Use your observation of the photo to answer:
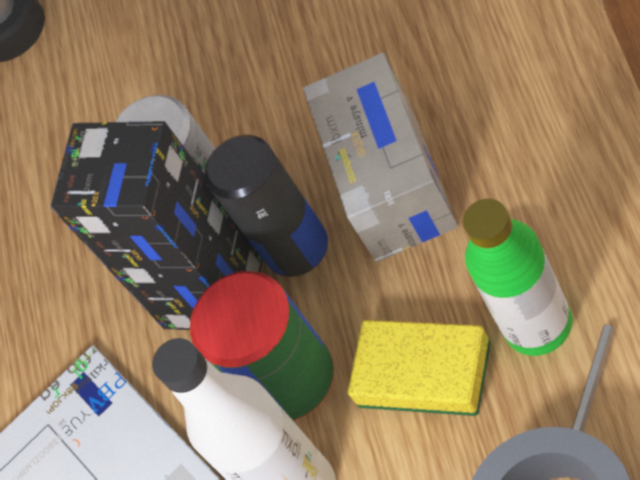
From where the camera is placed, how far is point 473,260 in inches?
45.30

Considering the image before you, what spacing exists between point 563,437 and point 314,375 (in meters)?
0.195

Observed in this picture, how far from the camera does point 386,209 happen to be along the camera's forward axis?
126.8cm

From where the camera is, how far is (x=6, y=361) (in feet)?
4.563

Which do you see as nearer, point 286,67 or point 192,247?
point 192,247

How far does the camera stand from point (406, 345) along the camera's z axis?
1.252 m

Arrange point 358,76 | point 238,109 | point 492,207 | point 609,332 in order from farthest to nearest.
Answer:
1. point 238,109
2. point 358,76
3. point 609,332
4. point 492,207

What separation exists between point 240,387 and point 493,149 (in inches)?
13.09

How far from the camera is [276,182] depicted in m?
1.244

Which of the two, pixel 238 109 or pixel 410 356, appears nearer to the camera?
pixel 410 356

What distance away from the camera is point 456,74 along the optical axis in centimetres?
138.2

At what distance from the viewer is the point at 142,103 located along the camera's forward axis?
131.1cm

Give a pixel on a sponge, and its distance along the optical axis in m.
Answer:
[420,367], 1.240 m

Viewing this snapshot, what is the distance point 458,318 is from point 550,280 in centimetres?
11.4

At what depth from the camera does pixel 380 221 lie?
1279 mm

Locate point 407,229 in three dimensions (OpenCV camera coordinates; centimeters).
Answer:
(6.5, -0.8, 129.8)

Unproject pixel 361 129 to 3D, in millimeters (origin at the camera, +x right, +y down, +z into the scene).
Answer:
(31, -83, 1296)

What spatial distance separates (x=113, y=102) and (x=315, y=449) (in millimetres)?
411
